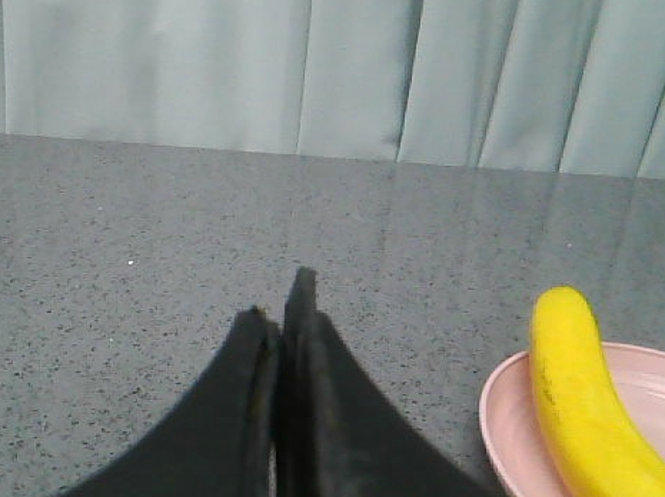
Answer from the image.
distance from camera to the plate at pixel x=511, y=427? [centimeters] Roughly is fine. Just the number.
38
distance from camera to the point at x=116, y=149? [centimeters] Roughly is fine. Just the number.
73
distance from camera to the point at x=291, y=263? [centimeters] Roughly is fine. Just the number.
55
